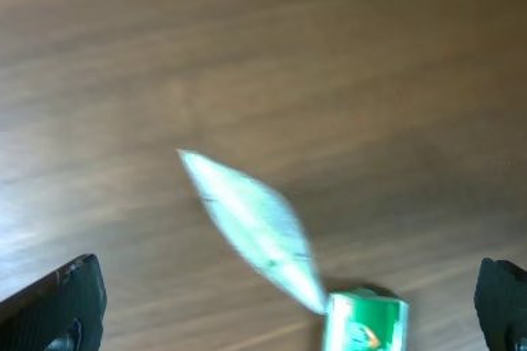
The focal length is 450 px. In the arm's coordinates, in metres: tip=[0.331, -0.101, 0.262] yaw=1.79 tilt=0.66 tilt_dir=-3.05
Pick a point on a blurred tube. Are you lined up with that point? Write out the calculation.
Blurred tube: pixel (257, 229)
Where the gripper would land, going straight down: (268, 234)
Gap right in the picture ≈ -0.008 m
Gap up in the picture ≈ 0.004 m
Picture right, in the arm's axes = (cos(yaw), sin(yaw)) = (cos(1.79), sin(1.79)) = (-0.217, 0.976)
Picture up, in the arm's axes = (-sin(yaw), cos(yaw)) = (-0.976, -0.217)
Move = gap right · picture right + gap up · picture up = -0.008 · (-0.217, 0.976) + 0.004 · (-0.976, -0.217) = (-0.002, -0.009) m
Goal = tip + move = (0.331, -0.101) + (-0.002, -0.009) = (0.329, -0.110) m
Distance to move = √((-0.002)² + (-0.009)²) = 0.009 m
Lined up (within 0.02 m)? 0.009 < 0.02, so yes
